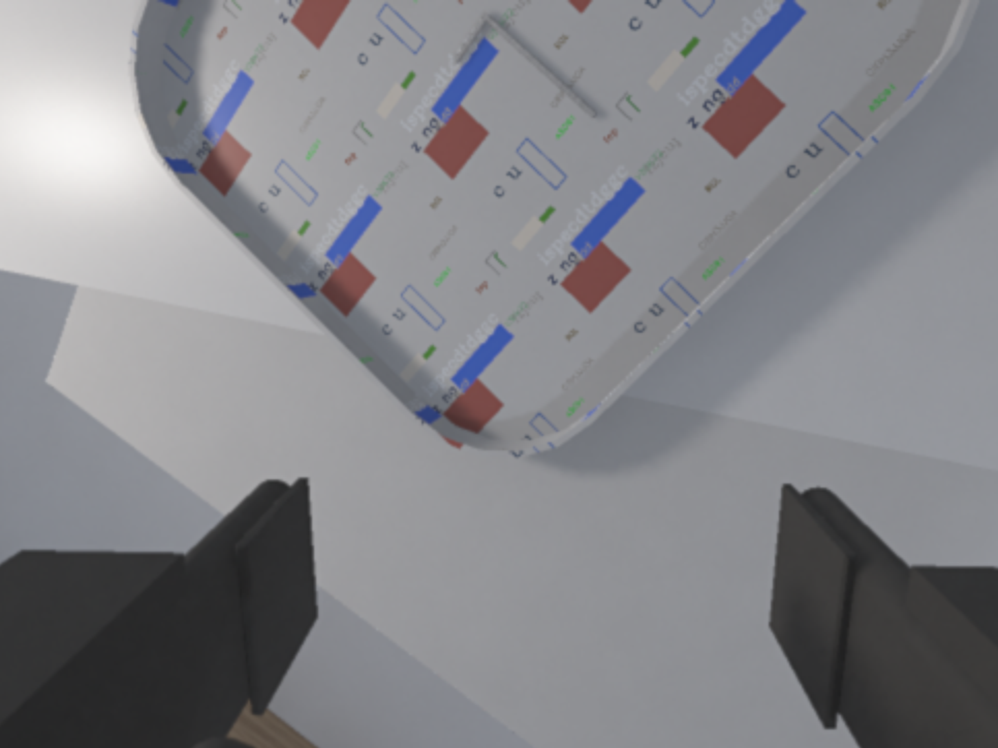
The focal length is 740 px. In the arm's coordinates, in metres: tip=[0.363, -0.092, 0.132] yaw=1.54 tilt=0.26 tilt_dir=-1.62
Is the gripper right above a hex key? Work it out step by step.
Hex key: pixel (527, 54)
Going straight down, the gripper lands at: (680, 331)
Error right in the picture ≈ -0.071 m
Error up in the picture ≈ 0.114 m
Picture right, in the arm's axes = (cos(yaw), sin(yaw)) = (cos(1.54), sin(1.54)) = (0.031, 1.000)
Picture up, in the arm's axes = (-sin(yaw), cos(yaw)) = (-1.000, 0.031)
Move = error right × picture right + error up × picture up = -0.071 × (0.031, 1.000) + 0.114 × (-1.000, 0.031) = (-0.116, -0.067) m
New position = tip + move = (0.363, -0.092) + (-0.116, -0.067) = (0.247, -0.159) m
Distance to move = √((-0.116)² + (-0.067)²) = 0.134 m
Lined up (within 0.02 m)? 0.134 ≥ 0.02, so no
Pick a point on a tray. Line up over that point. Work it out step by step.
Tray: pixel (507, 184)
Going straight down, the gripper lands at: (680, 331)
Error right in the picture ≈ -0.081 m
Error up in the picture ≈ 0.061 m
Picture right, in the arm's axes = (cos(yaw), sin(yaw)) = (cos(1.54), sin(1.54)) = (0.031, 1.000)
Picture up, in the arm's axes = (-sin(yaw), cos(yaw)) = (-1.000, 0.031)
Move = error right × picture right + error up × picture up = -0.081 × (0.031, 1.000) + 0.061 × (-1.000, 0.031) = (-0.064, -0.079) m
New position = tip + move = (0.363, -0.092) + (-0.064, -0.079) = (0.299, -0.171) m
Distance to move = √((-0.064)² + (-0.079)²) = 0.102 m
Lined up already (within 0.02 m)? 0.102 ≥ 0.02, so no
